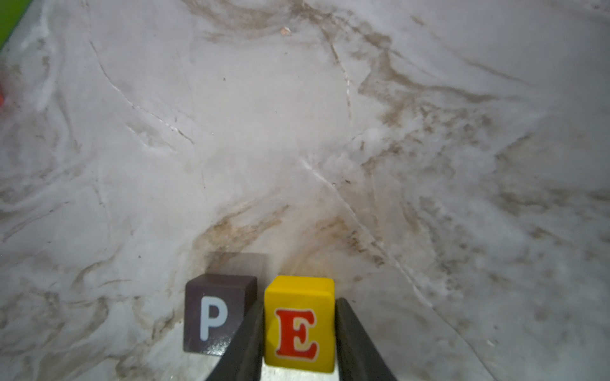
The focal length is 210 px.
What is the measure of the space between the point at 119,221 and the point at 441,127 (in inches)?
7.02

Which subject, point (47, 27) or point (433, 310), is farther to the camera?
point (47, 27)

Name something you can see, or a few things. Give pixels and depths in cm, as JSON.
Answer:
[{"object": "yellow block", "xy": [299, 324], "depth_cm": 8.5}, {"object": "dark block", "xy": [214, 313], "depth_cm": 9.5}]

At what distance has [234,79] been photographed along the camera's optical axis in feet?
0.39

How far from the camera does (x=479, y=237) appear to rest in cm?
9.5

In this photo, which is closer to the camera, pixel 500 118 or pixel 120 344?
pixel 500 118

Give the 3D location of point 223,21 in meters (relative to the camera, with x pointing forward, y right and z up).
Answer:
(0.123, -0.045, 0.091)

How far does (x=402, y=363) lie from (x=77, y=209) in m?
0.19

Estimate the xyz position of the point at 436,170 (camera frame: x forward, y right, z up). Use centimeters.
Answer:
(10.0, 6.3, 0.8)

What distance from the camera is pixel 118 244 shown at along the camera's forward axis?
123mm

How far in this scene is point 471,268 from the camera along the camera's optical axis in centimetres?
9.4

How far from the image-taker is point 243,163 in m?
0.12

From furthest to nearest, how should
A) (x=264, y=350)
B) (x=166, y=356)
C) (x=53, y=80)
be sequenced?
(x=53, y=80) → (x=166, y=356) → (x=264, y=350)

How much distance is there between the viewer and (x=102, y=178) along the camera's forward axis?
5.03 inches

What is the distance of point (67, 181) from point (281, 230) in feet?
0.45

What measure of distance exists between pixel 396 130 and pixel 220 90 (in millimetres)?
96

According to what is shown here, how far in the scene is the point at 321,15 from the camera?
114 millimetres

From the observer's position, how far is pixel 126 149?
12.7 centimetres
